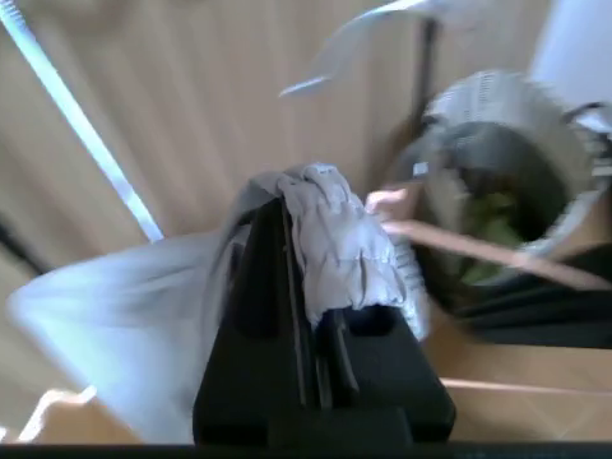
I need to know: is the spot at pixel (476, 157) over 50 cm from the camera?
Answer: yes
Tell me the distance between the spot at pixel (278, 117) and the spot at pixel (300, 74). Give it in cm. Reply in plain English.
Answer: Around 10.1 cm.
Which has more distance from the camera: the spot at pixel (300, 74) or the spot at pixel (469, 125)? Reply in plain English.
Answer: The spot at pixel (469, 125) is more distant.
Depth of the spot at pixel (278, 117) from the viewer? Give it in cm. Reply in plain English.
Answer: The depth is 92.0 cm.
How long would a straight line from the spot at pixel (72, 24) to the spot at pixel (476, 157) be? Give it in cm. Reply in plain English.
Answer: My estimate is 109.2 cm.
The spot at pixel (537, 385) and the spot at pixel (520, 374): distance? Give it in cm. Reply in plain English.
Answer: Estimated: 4.0 cm.
Estimate the camera's range to the spot at pixel (520, 374). Give it in cm. Reply in plain English.
Answer: I'd estimate 108.1 cm.
